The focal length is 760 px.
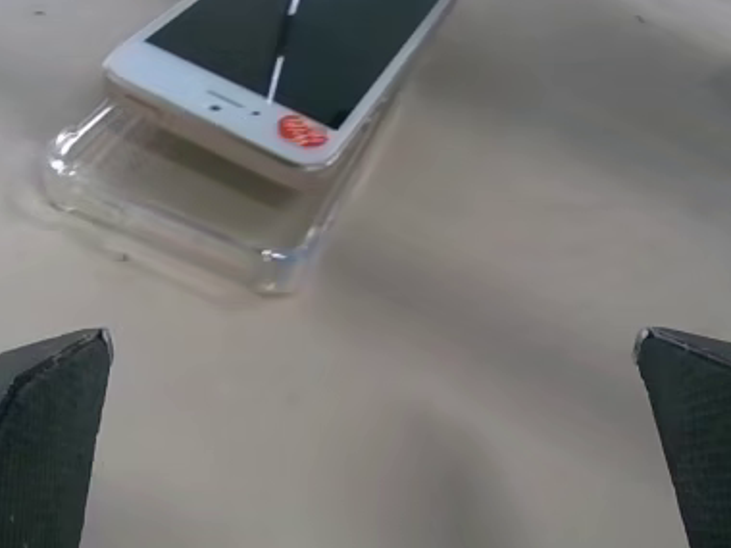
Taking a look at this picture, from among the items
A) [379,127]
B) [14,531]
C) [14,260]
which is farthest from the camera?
[379,127]

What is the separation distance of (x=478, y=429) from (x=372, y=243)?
0.158 ft

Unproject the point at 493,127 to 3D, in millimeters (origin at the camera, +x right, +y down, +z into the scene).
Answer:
(33, -38, 206)

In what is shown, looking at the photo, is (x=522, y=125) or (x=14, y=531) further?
(x=522, y=125)

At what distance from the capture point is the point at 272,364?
13.3cm

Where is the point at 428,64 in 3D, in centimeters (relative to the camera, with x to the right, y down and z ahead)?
(1.7, -5.8, 21.7)

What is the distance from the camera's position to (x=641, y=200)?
0.656ft

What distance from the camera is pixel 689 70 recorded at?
26.1 cm

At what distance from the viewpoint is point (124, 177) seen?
6.02 inches

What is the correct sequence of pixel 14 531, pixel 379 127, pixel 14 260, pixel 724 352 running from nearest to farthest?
pixel 14 531, pixel 724 352, pixel 14 260, pixel 379 127

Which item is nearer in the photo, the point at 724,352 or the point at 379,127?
the point at 724,352

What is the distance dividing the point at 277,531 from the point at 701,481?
58mm

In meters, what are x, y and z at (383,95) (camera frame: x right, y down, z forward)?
(0.004, -0.042, 0.182)

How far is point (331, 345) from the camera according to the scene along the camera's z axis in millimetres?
140

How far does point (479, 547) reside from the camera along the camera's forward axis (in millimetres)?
118

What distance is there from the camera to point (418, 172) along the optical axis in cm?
18.4

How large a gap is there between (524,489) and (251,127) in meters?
0.09

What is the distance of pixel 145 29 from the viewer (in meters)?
0.17

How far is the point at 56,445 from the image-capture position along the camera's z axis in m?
0.08

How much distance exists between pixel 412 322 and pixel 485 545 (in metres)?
0.05

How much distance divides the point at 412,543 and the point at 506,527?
0.65 inches
